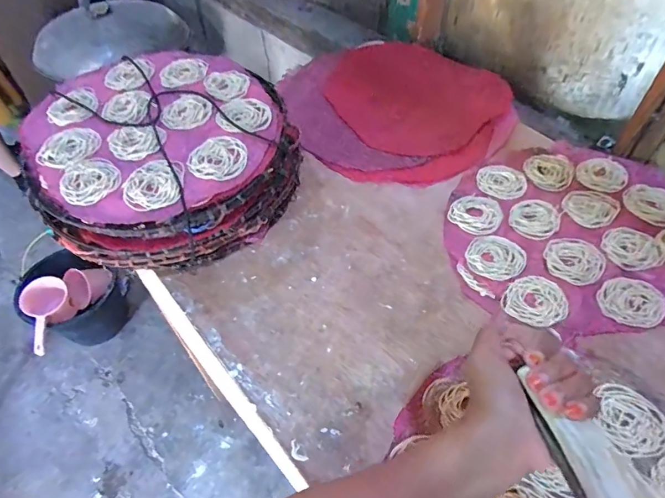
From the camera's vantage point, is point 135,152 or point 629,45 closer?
point 135,152

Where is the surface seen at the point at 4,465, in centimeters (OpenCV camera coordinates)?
(-109.6, 72.3, 136.5)

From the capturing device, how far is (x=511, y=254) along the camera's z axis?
598 mm

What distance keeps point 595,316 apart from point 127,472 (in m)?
1.38

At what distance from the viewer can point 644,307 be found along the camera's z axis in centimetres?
54.5

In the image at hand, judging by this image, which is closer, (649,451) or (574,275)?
(649,451)

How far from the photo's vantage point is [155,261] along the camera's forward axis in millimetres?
550

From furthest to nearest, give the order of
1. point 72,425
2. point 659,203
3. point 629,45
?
point 72,425 > point 629,45 > point 659,203

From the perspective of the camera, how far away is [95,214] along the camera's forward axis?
53.0 cm

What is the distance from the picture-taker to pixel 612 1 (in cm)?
73.7

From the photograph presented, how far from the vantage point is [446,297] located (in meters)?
0.57

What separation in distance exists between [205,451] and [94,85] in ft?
3.54

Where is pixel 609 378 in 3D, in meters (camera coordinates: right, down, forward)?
(0.306, 0.145, 0.484)

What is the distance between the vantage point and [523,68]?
919 mm

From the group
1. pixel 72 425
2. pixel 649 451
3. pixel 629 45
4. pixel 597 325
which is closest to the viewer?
pixel 649 451

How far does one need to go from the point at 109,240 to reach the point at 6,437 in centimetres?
139.0

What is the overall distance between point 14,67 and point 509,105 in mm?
1768

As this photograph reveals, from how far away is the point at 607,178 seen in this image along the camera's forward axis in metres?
0.69

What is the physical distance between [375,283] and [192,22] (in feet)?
4.62

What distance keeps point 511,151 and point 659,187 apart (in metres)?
0.21

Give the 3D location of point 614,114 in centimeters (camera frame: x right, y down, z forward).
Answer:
(50.5, -23.8, 82.4)

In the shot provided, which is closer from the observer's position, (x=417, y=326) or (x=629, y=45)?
(x=417, y=326)

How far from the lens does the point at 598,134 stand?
854 millimetres
